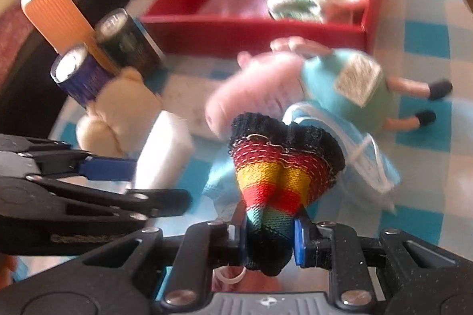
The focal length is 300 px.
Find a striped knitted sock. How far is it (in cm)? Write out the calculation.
Pixel: (286, 166)
Edges: (258, 269), (293, 123)
Apparent size = sqrt((293 - 258)**2 + (269 - 123)**2) = 150 px
True size ~ 6.6 cm
Depth = focal length * true size / apparent size = 300 * 6.6 / 150 = 13.2 cm
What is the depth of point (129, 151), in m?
0.294
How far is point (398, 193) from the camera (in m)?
0.235
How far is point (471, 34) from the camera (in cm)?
28.0
